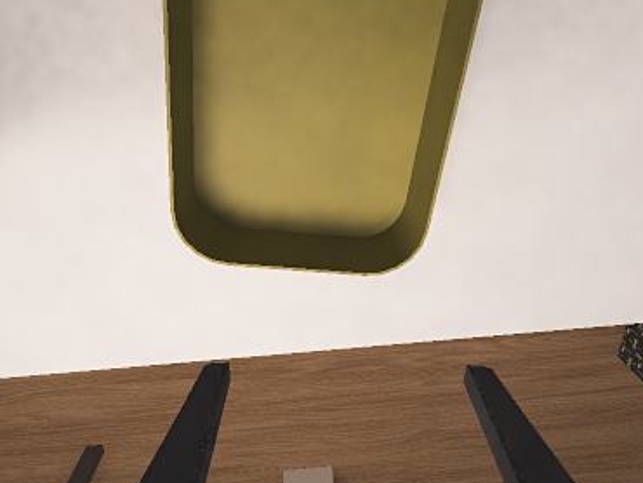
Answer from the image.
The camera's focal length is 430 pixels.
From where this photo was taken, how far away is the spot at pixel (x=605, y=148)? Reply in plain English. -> 40.9 cm or so.
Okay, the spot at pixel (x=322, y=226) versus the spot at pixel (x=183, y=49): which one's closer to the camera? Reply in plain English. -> The spot at pixel (x=183, y=49), it seems.
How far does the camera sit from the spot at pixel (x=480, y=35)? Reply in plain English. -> It's roughly 36.0 cm from the lens.
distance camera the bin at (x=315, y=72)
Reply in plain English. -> It's roughly 36.4 cm from the lens.
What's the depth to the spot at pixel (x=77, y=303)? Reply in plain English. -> It's 45.8 cm away.
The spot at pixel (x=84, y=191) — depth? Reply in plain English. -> Roughly 40.4 cm from the viewpoint.
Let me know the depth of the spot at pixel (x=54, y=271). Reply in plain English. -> About 44.0 cm.
